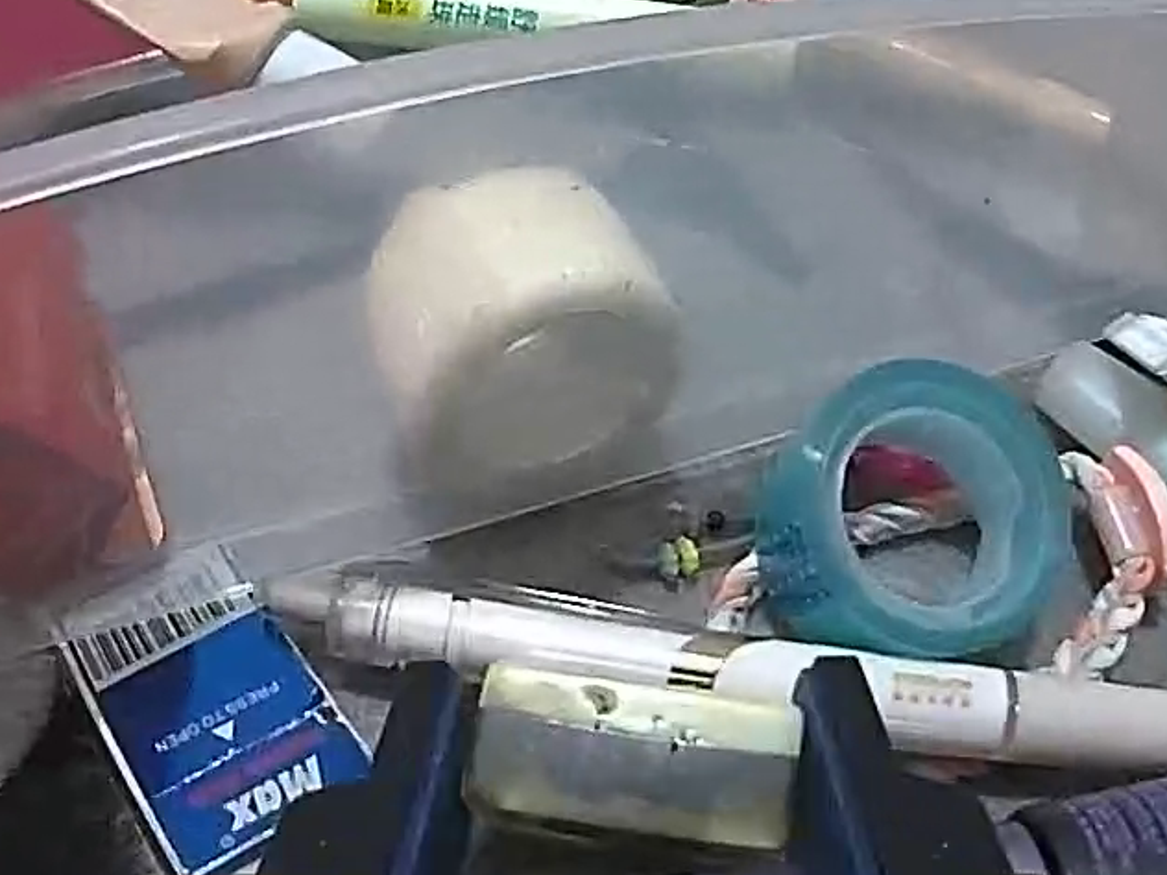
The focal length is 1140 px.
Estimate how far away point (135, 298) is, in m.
0.098
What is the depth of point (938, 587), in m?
0.157
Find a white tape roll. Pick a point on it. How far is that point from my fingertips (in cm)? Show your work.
Where the fingertips would meet: at (635, 703), depth: about 13.1 cm
White tape roll: at (519, 311), depth: about 12.3 cm
Forward = object depth - fingertip depth = 12.3 - 13.1 = -0.8 cm
Right of the fingertips: about -1.3 cm
Down from the fingertips: about -4.5 cm
Distance = sqrt(forward^2 + right^2 + down^2) = sqrt((-0.8)^2 + (-1.3)^2 + (-4.5)^2) = 4.8 cm
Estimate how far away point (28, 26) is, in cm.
21.2
